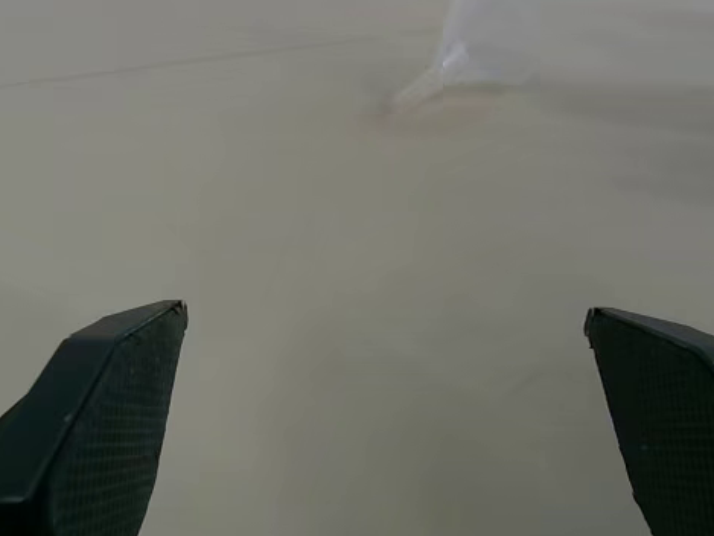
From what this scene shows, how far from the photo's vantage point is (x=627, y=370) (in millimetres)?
89

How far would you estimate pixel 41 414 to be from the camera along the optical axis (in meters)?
0.061

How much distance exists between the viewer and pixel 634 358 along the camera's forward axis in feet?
0.288

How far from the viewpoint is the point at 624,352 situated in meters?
0.090

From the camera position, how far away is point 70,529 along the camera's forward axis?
5.9 centimetres

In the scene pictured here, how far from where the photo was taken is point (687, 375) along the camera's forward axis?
2.92 inches

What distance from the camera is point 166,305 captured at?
0.096 m

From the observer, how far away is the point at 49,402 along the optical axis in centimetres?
6.3
